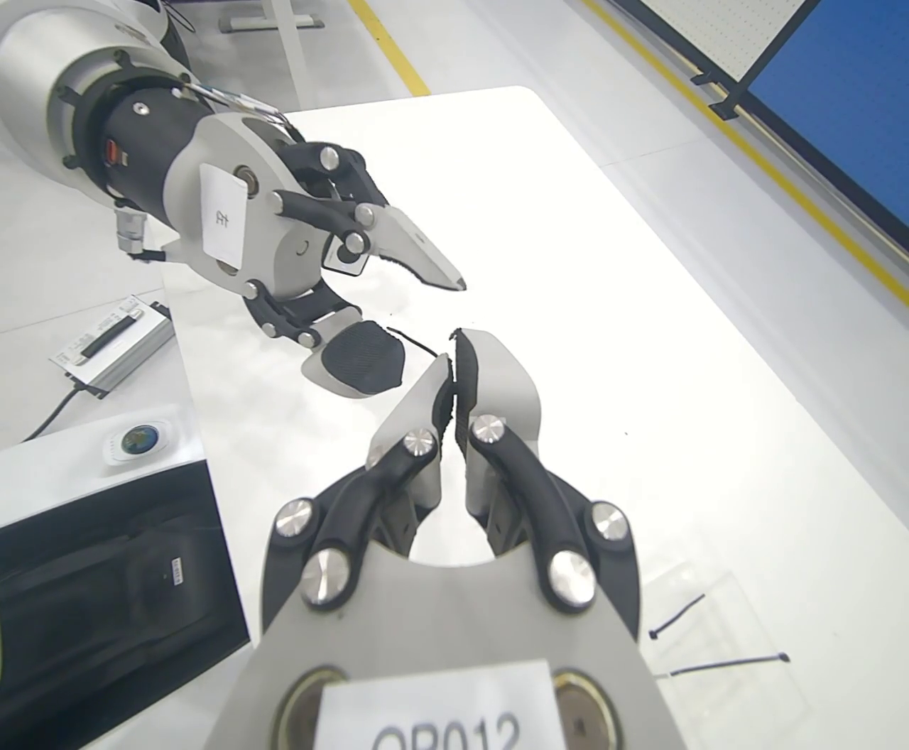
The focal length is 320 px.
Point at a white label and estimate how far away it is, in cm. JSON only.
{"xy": [503, 707], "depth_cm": 4.1}
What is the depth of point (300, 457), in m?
0.275
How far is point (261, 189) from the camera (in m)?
0.125
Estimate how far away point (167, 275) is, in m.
0.316
